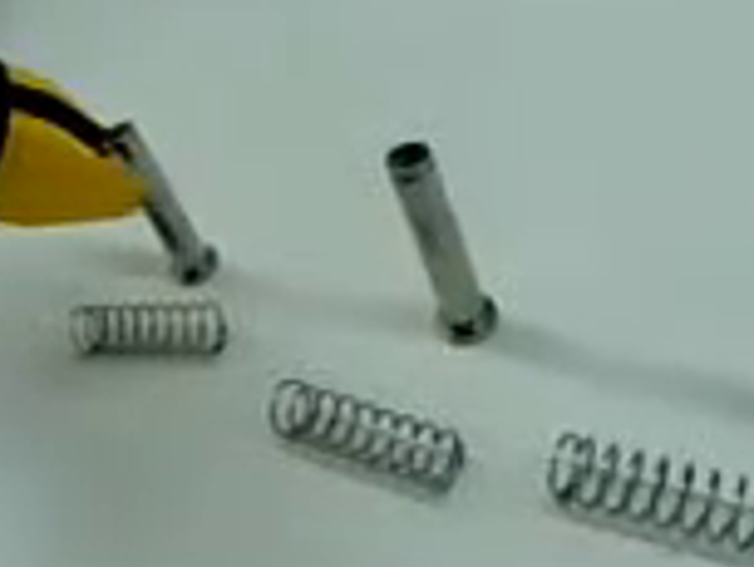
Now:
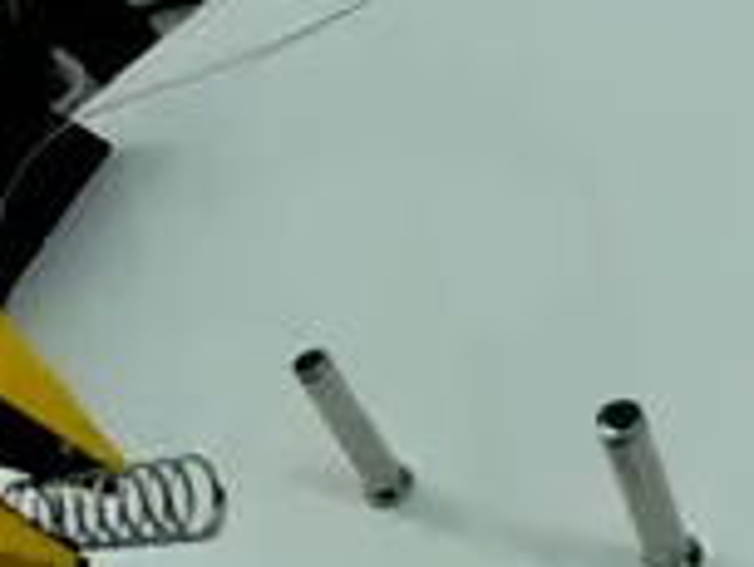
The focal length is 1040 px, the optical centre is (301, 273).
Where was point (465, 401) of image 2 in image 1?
[270, 190]
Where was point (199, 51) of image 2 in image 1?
out of view
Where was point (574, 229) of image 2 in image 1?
[382, 40]
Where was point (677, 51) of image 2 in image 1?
out of view
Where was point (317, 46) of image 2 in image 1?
out of view
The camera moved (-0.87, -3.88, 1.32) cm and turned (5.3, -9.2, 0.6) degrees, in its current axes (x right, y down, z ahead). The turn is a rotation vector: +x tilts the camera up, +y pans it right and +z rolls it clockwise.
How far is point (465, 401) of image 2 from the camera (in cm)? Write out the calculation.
Same point in image 1: (270, 190)
Lens distortion: small
Corrected for the turn = (270, 190) rotated by (-5.3, 9.2, -0.6) degrees = (437, 286)
Shift in y = 286 − 401 = -115 px
Pixels from centre = 286 − 273 = 13 px
Depth = (focal length × move down − pixels from centre × move ahead) ÷ shift = (1040 × (-3.88) − 13 × 1.32) ÷ (-115) = (-4035.2 − 17.16) ÷ (-115) = -4052.36 ÷ (-115) = 35.2 cm
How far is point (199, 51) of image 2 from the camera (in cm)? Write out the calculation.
Same point in image 1: out of view, so can't triangulate
Depth ≈ 80.8 cm
